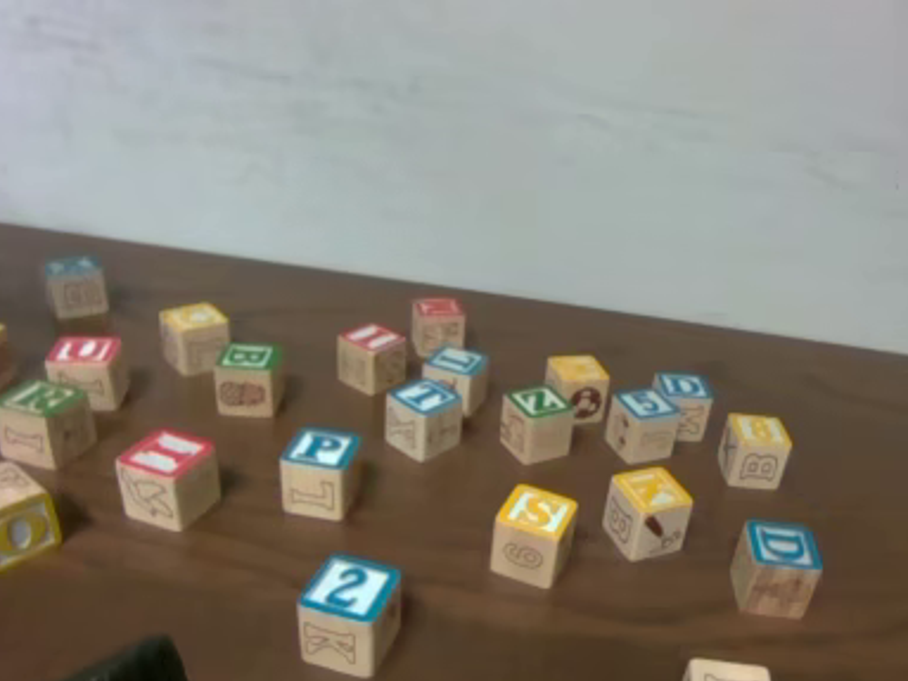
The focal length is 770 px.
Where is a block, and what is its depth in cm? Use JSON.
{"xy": [352, 596], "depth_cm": 28.3}
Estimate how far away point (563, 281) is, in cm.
60.8
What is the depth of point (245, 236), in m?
0.601
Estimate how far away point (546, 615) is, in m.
0.331
